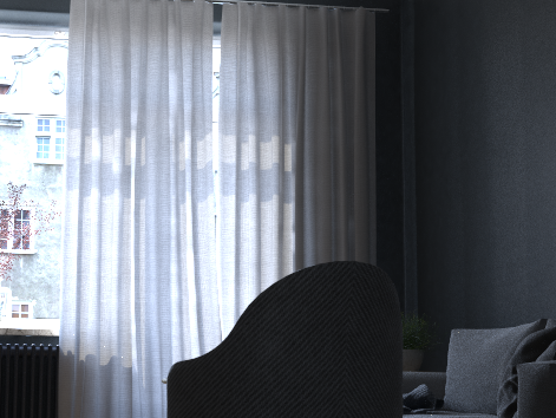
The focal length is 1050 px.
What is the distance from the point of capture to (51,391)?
5.81 m

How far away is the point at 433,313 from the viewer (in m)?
5.96

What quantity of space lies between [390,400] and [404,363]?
2680 millimetres

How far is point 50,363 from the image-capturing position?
5683mm

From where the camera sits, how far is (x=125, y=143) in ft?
19.5

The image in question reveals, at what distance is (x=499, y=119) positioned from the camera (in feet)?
17.3

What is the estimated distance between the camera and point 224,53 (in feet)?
20.4

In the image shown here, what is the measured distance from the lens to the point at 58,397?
5.66 meters

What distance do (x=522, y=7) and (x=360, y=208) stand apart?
1582mm

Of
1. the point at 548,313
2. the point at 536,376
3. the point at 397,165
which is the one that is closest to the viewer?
the point at 536,376

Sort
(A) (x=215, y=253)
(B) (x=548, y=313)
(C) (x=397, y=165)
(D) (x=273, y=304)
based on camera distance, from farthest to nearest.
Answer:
(C) (x=397, y=165), (A) (x=215, y=253), (B) (x=548, y=313), (D) (x=273, y=304)

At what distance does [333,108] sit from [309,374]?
3.97 meters

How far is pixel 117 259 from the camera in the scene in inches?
230

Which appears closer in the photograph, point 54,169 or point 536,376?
point 536,376

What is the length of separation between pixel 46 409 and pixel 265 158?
1.89 m

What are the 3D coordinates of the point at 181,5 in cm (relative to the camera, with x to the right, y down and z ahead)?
(-57, -119, 619)

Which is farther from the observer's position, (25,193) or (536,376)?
(25,193)

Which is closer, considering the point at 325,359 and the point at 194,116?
the point at 325,359

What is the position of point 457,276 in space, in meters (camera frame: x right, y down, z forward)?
(0.94, 0.36, 5.67)

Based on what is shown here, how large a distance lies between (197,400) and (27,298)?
3.79 m

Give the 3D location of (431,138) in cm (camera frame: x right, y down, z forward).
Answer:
(86, -39, 611)

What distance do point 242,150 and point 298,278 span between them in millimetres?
3655

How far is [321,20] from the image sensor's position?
6.35m
